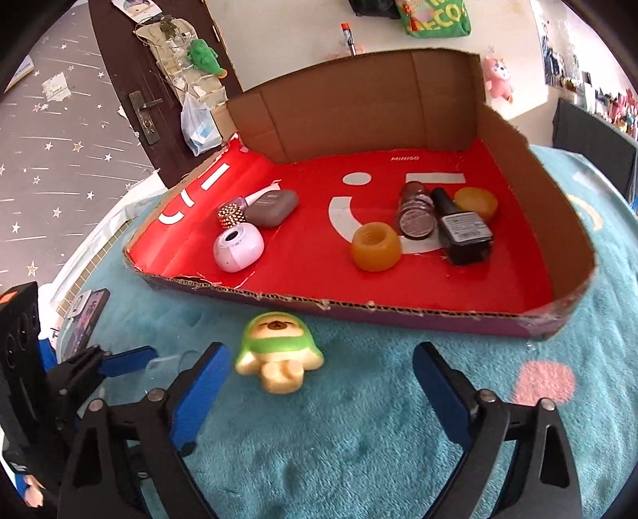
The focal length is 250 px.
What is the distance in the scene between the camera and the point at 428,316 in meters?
0.095

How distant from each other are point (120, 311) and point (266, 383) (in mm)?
269

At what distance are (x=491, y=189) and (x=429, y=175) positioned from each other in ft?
0.248

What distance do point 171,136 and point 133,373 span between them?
1.027m

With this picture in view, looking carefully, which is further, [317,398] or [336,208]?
[336,208]

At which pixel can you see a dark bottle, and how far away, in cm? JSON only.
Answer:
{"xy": [464, 231], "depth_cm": 13.8}

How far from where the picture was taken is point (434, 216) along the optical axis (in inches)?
6.08

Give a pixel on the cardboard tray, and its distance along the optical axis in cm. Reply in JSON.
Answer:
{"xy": [398, 313], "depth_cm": 9.9}

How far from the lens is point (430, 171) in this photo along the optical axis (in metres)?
0.237

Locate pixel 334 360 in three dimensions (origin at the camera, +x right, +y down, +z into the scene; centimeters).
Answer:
(0.9, 4.8, 13.6)

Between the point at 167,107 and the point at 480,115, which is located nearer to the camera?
the point at 480,115

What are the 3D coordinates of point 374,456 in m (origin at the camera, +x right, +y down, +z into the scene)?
(0.027, 0.088, 0.094)

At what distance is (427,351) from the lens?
0.307 ft

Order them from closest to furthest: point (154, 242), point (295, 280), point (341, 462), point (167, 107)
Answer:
point (341, 462)
point (295, 280)
point (154, 242)
point (167, 107)

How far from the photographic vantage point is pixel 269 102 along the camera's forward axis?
0.279m

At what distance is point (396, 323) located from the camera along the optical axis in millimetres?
123

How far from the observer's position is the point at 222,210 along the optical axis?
238 mm

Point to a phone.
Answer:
[87,315]

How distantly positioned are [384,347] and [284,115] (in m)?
0.327

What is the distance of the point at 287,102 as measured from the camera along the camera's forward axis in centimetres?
27.4
